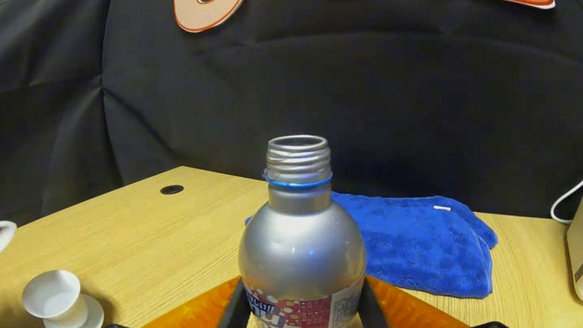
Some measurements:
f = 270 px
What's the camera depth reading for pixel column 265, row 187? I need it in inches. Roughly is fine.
20 inches.
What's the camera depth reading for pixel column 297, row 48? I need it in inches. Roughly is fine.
15 inches.
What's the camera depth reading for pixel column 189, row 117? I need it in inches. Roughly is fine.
23 inches.
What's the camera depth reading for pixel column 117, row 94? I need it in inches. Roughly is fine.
28 inches.
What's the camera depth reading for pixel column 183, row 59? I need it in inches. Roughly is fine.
20 inches.
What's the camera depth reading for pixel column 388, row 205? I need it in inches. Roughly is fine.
14 inches.
